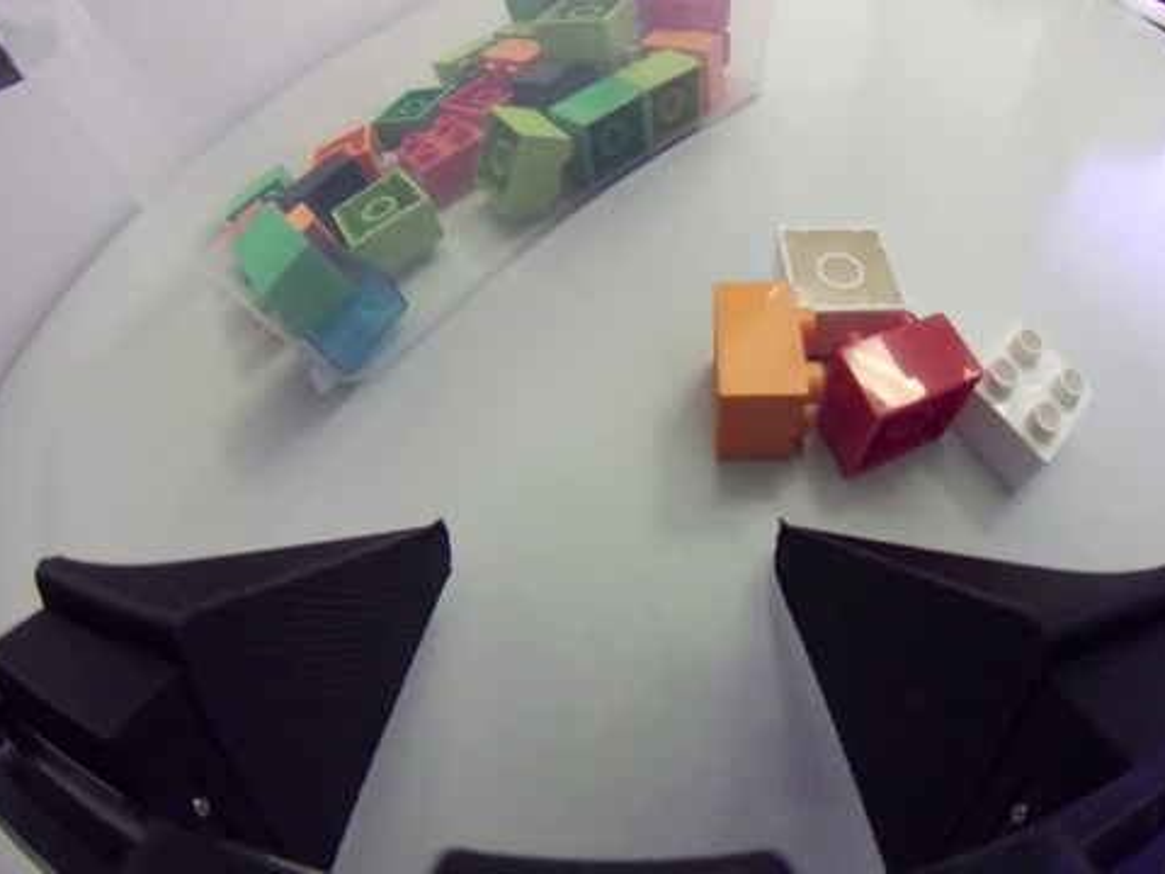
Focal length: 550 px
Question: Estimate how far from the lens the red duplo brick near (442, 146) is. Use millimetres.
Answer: about 135 mm

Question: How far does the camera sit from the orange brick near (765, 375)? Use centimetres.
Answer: about 11.1 cm

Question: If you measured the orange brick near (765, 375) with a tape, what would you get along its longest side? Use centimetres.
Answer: about 4.1 cm

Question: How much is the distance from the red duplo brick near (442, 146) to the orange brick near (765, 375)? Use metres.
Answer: about 0.104 m

